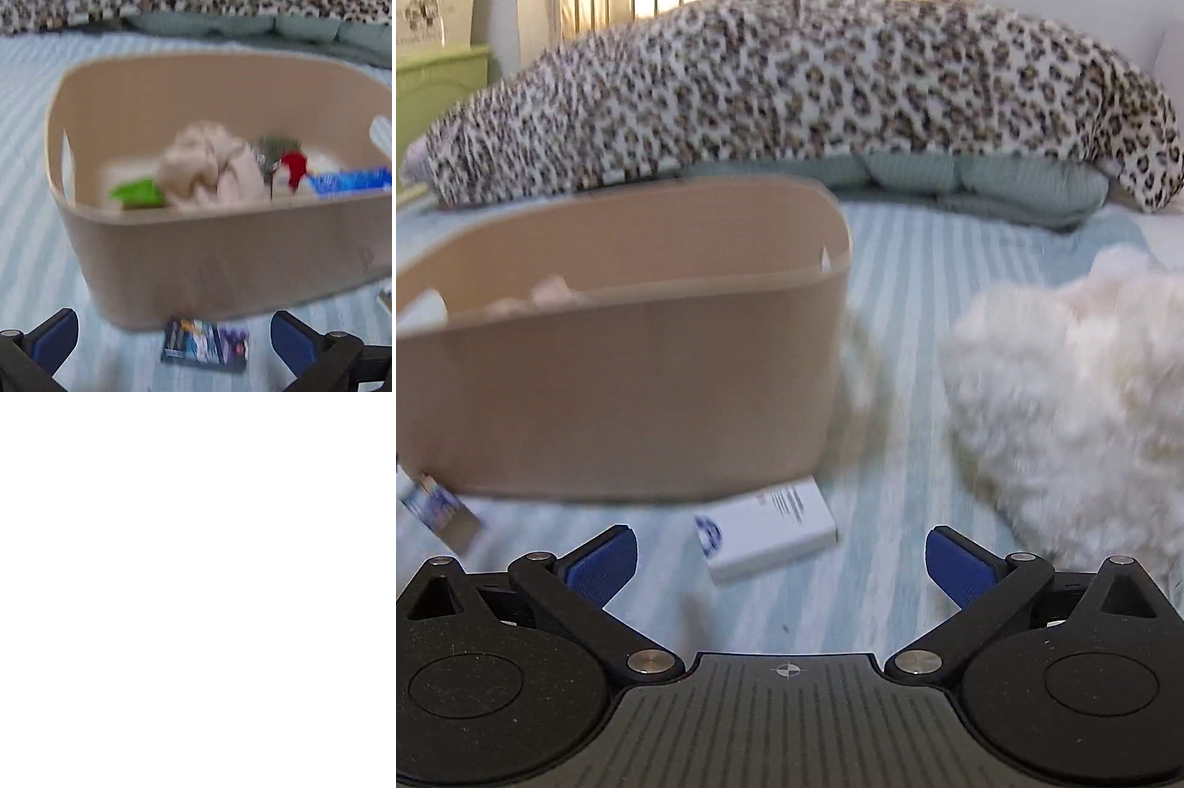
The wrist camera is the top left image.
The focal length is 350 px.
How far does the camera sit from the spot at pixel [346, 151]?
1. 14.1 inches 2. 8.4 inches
1
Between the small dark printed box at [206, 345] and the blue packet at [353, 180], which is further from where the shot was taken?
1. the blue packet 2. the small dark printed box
1
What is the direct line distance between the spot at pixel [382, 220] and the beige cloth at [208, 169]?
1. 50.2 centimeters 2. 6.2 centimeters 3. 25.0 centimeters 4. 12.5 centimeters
4
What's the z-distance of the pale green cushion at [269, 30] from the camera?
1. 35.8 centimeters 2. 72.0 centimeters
2
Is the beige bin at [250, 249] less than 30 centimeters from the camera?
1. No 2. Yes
2
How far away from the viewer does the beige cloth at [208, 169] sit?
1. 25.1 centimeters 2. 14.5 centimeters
1
